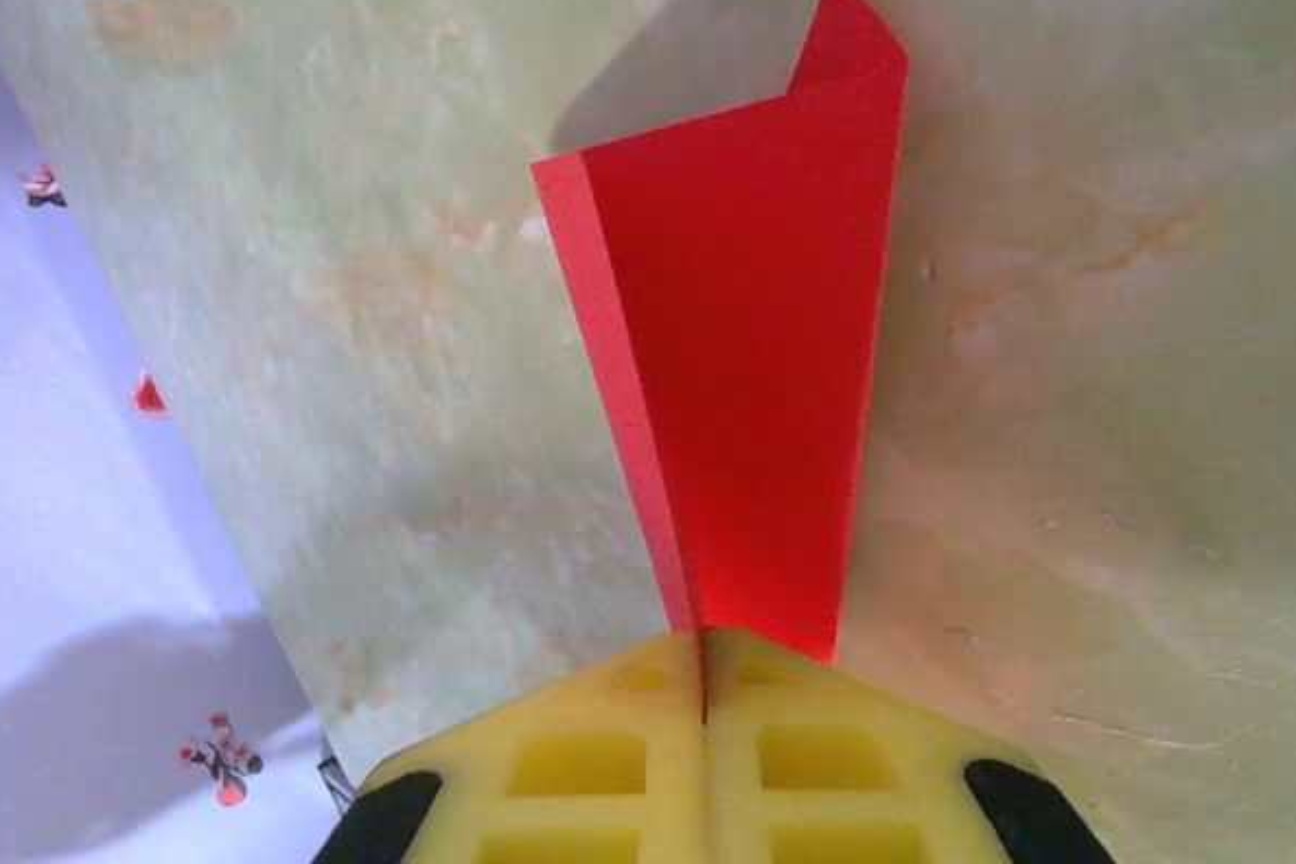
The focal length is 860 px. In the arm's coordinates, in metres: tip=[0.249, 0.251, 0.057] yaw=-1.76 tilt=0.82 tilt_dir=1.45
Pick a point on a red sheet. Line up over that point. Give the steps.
Red sheet: at (747, 383)
Going straight down, the gripper lands at: (934, 492)
Offset right in the picture ≈ -0.016 m
Offset up in the picture ≈ 0.020 m
Picture right, in the arm's axes = (cos(yaw), sin(yaw)) = (cos(-1.76), sin(-1.76)) = (-0.188, -0.982)
Picture up, in the arm's axes = (-sin(yaw), cos(yaw)) = (0.982, -0.188)
Move = offset right * picture right + offset up * picture up = -0.016 * (-0.188, -0.982) + 0.020 * (0.982, -0.188) = (0.023, 0.012) m
New position = tip + move = (0.249, 0.251) + (0.023, 0.012) = (0.272, 0.263) m
Distance to move = sqrt(0.023^2 + 0.012^2) = 0.026 m
Lined up before the move (within 0.02 m)? 0.026 >= 0.02, so no
